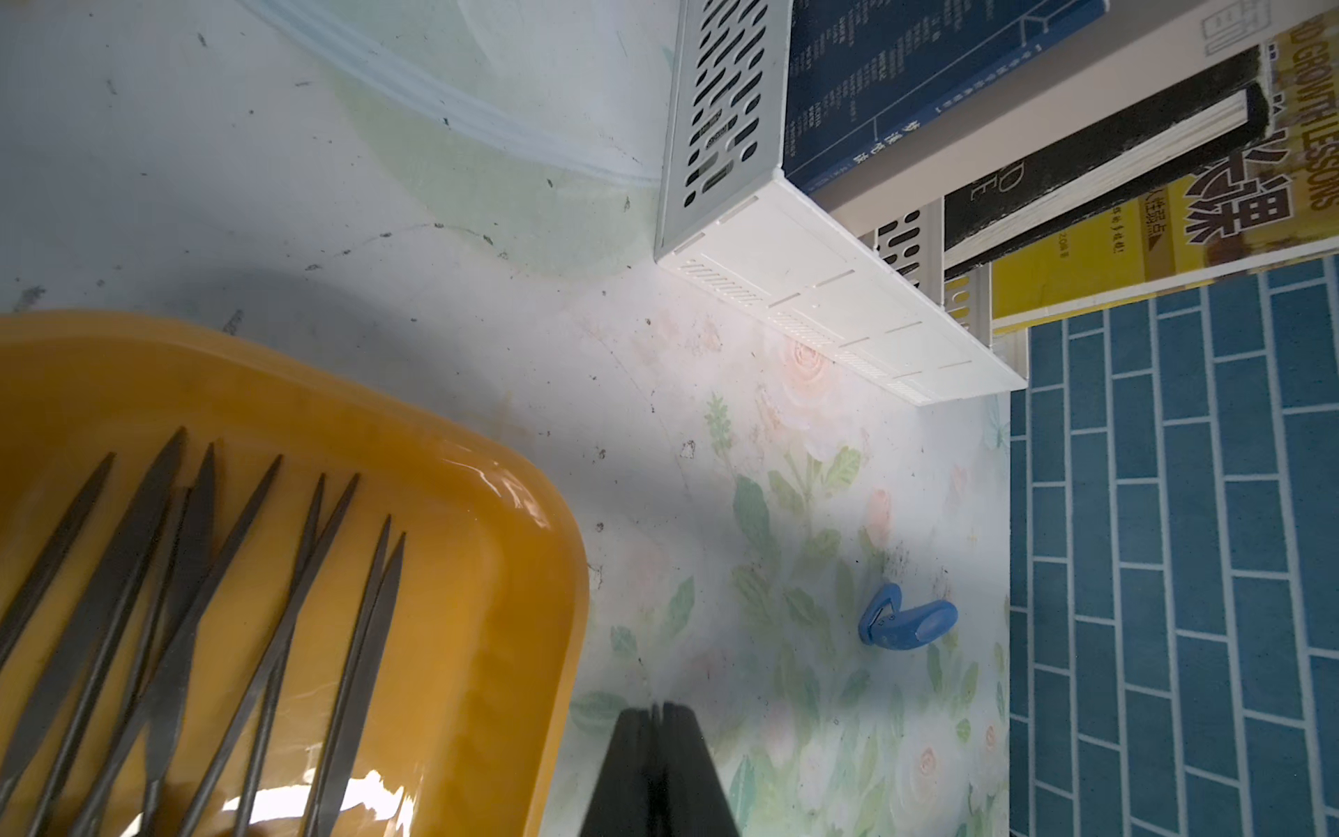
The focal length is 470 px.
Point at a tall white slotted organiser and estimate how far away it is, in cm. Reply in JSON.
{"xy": [746, 236], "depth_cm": 24.6}
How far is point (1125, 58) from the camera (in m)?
0.15
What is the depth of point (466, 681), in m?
0.20
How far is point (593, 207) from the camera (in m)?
0.26
